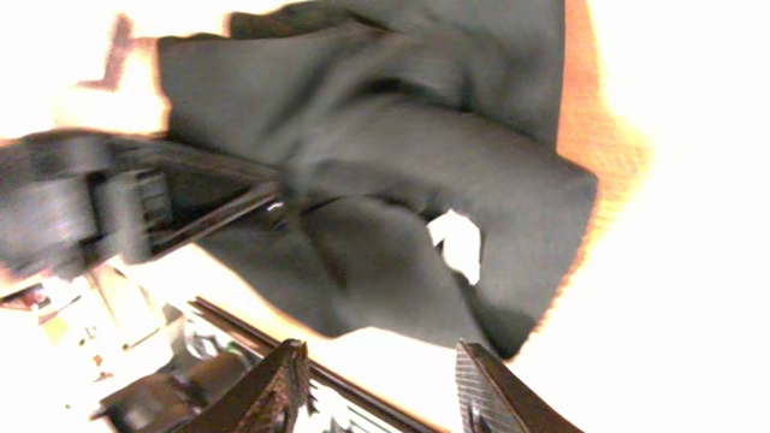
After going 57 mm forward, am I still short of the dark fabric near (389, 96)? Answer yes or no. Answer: yes
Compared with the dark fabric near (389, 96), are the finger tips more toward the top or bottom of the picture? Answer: bottom
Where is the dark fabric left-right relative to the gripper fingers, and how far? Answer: 3 mm right
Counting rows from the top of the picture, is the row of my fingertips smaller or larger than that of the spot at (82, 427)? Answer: smaller
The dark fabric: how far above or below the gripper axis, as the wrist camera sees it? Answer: 43 mm up
